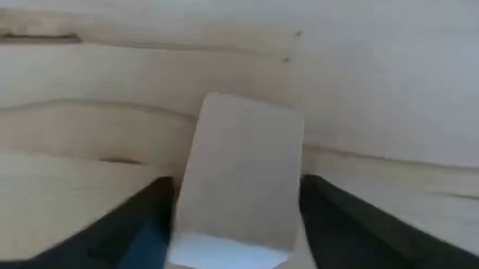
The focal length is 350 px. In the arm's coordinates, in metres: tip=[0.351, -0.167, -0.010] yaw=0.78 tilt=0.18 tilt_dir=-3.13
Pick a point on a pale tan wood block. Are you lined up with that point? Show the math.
Pale tan wood block: pixel (239, 167)
Where the gripper would land: (239, 192)
Error right in the picture ≈ 0.001 m
Error up in the picture ≈ 0.015 m
Picture right, in the arm's axes = (cos(yaw), sin(yaw)) = (cos(0.78), sin(0.78)) = (0.711, 0.703)
Picture up, in the arm's axes = (-sin(yaw), cos(yaw)) = (-0.703, 0.711)
Move = error right × picture right + error up × picture up = 0.001 × (0.711, 0.703) + 0.015 × (-0.703, 0.711) = (-0.010, 0.011) m
New position = tip + move = (0.351, -0.167) + (-0.010, 0.011) = (0.341, -0.156) m
Distance to move = √((-0.010)² + 0.011²) = 0.015 m
Lined up (within 0.02 m)? 0.015 < 0.02, so yes
